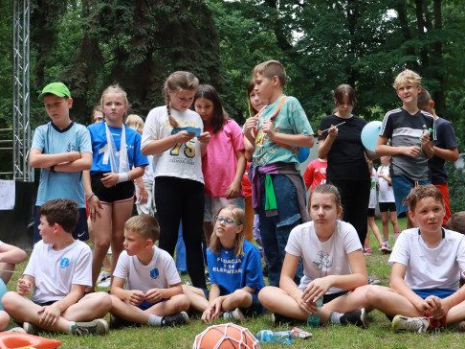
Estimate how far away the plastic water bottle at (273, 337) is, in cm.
444.5
